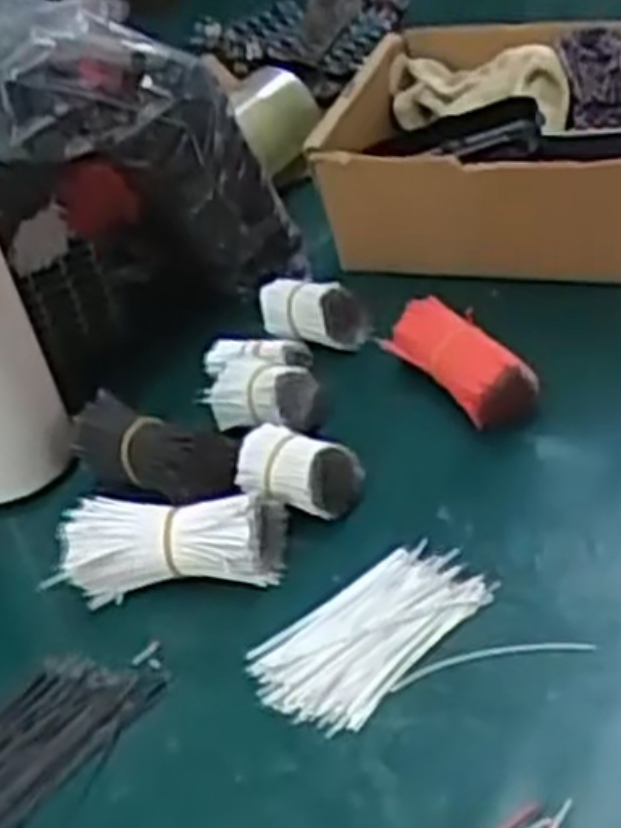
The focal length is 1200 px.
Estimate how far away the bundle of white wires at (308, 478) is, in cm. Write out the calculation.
Opposite edges: (238, 451), (362, 492)
True span ≈ 6.0 cm
Span in the image = √((362 - 238)² + (492 - 451)²) = 131 px
Distance = focal length · true span / span in the image = 1200 · 6.0 / 131 = 55.0 cm
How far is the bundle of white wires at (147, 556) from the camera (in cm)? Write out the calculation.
Opposite edges: (40, 584), (281, 579)
True span ≈ 10.6 cm
Span in the image = √((281 - 40)² + (584 - 579)²) = 241 px
Distance = focal length · true span / span in the image = 1200 · 10.6 / 241 = 52.8 cm
